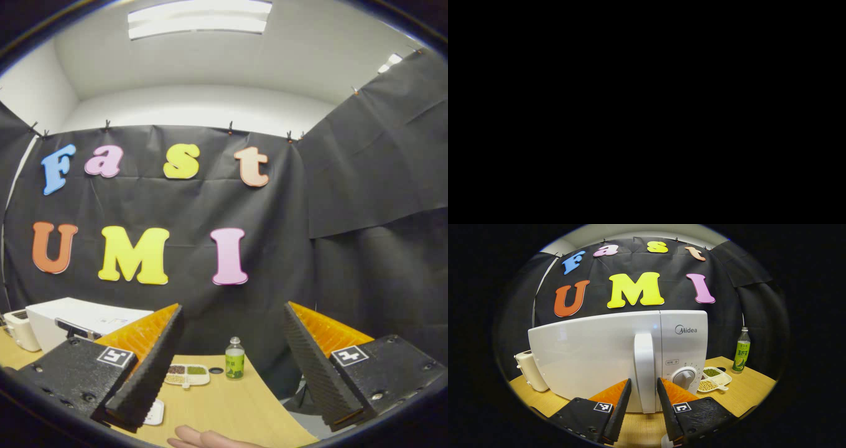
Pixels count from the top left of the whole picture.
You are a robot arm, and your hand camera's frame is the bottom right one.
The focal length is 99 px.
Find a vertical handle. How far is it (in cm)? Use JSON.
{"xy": [644, 357], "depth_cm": 9.8}
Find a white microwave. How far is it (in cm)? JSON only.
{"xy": [588, 354], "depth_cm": 11.8}
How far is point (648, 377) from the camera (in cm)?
10.3
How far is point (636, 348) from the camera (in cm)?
9.9
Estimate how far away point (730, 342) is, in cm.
58.5
